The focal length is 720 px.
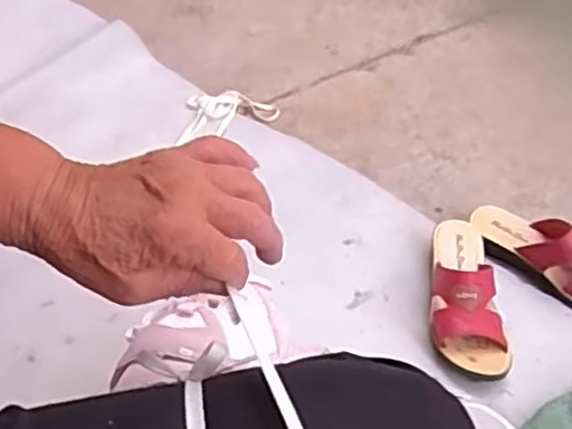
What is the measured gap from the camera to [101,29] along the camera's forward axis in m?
1.39

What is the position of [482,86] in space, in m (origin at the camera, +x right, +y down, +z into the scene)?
(0.343, -0.224, 1.261)

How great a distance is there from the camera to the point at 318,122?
3.942 feet

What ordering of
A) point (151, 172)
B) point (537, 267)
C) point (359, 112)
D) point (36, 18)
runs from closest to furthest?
point (151, 172) < point (537, 267) < point (359, 112) < point (36, 18)

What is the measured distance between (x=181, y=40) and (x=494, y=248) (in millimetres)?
715

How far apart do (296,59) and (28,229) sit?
41.26 inches

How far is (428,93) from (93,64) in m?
0.63

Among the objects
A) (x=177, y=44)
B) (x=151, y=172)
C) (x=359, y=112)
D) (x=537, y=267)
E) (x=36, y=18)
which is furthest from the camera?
(x=36, y=18)

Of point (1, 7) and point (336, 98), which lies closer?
point (336, 98)

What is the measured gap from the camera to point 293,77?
1.31 m

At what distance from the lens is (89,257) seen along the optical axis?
34.8 centimetres

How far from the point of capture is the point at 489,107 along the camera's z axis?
4.016 feet

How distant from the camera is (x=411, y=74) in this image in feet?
4.21

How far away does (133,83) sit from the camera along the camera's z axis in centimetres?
133.4

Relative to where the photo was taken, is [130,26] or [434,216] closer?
[434,216]

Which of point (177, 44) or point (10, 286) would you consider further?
point (177, 44)

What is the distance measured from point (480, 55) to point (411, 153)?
309mm

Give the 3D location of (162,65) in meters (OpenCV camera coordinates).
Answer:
(-0.223, -0.270, 1.315)

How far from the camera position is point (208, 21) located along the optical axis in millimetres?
1426

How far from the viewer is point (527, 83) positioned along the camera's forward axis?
50.18 inches

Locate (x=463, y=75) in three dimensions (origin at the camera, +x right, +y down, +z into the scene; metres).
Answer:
(0.314, -0.247, 1.278)

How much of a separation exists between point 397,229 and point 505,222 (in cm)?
14.7

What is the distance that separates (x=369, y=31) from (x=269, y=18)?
0.20 m
